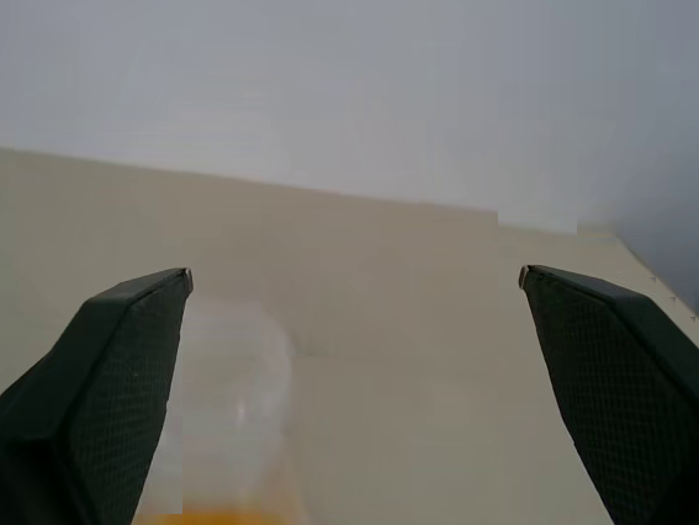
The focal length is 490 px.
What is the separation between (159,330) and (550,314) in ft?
0.236

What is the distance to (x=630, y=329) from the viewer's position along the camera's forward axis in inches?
2.76

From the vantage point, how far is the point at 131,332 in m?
0.070

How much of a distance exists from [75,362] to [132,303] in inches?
0.52

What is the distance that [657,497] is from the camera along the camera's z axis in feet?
0.211

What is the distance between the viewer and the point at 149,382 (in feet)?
0.257

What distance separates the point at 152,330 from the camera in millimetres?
79

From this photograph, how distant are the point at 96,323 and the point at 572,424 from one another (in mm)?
79

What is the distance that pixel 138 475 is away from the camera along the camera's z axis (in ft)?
0.243

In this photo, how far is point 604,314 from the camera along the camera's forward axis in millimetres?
75

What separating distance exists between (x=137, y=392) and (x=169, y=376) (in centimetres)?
1.6

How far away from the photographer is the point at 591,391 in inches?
3.10

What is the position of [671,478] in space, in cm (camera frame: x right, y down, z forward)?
(4.0, 2.7, 6.2)

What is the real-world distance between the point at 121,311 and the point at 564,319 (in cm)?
7.4

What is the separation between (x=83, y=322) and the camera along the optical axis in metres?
0.070

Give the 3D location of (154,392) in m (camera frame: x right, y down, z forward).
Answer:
(-0.033, 0.022, 0.081)

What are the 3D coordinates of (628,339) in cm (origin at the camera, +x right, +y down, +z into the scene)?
(4.0, 1.1, 7.0)
